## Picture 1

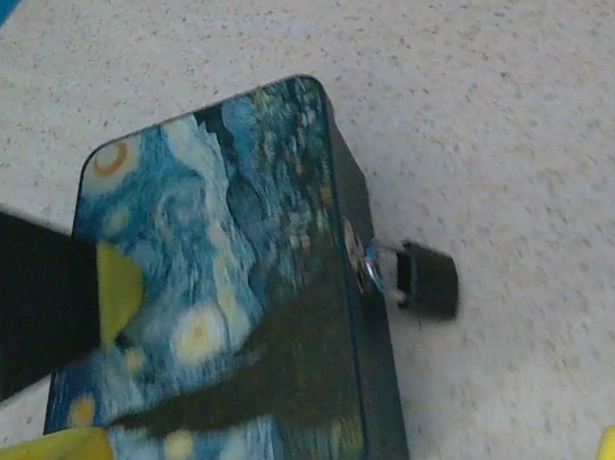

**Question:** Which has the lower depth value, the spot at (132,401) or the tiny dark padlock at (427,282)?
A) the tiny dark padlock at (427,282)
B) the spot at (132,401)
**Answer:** B)

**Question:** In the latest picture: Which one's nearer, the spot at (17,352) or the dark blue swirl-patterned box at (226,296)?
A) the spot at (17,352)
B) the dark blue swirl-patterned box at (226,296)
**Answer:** A)

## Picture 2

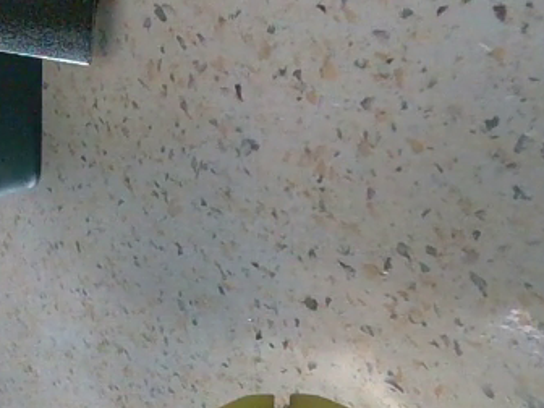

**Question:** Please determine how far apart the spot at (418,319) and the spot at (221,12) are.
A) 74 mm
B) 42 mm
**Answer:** A)

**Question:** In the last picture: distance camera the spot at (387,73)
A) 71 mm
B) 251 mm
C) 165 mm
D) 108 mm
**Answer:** D)

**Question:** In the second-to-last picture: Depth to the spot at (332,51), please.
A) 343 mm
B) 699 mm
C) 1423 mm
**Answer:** A)

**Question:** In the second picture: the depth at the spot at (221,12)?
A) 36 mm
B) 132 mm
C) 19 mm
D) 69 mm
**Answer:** B)

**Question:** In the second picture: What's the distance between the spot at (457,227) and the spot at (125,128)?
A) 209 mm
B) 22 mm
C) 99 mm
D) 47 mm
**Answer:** C)

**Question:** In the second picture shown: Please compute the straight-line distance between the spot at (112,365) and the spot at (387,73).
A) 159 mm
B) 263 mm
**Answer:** A)

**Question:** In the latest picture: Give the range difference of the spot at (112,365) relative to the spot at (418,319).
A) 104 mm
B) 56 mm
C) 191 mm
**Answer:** A)

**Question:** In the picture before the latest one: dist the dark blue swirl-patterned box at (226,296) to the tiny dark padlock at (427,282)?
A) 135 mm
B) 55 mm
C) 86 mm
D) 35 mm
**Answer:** C)

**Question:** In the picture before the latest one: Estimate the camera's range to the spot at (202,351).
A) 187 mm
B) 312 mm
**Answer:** A)

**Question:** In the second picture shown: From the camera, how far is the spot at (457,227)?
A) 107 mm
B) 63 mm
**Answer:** A)

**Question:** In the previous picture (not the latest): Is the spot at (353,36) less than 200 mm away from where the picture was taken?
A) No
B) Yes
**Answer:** A)

